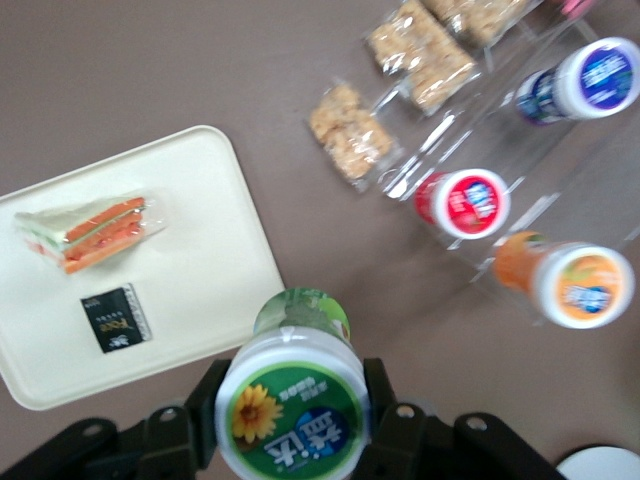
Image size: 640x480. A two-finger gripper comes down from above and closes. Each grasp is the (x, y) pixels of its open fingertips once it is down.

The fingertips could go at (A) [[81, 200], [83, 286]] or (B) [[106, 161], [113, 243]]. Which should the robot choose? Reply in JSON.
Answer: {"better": "A", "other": "slips"}

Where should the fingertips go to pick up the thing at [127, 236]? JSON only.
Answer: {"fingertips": [[46, 257], [51, 203]]}

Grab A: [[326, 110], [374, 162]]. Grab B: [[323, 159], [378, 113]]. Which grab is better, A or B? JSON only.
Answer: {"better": "B", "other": "too_narrow"}

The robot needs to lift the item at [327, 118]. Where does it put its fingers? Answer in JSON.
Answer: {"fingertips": [[320, 159], [381, 114]]}

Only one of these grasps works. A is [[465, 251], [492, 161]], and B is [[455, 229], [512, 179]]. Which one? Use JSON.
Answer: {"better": "A", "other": "finger_hits_object"}

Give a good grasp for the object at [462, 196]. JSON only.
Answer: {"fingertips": [[450, 245], [466, 157]]}

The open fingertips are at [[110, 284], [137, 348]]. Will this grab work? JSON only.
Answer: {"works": true}

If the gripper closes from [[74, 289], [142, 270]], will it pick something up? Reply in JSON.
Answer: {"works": false, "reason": "slips"}

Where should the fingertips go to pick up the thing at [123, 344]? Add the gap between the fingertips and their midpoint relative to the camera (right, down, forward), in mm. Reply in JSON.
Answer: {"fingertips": [[84, 328], [150, 309]], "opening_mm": 89, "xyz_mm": [-259, 98, 478]}

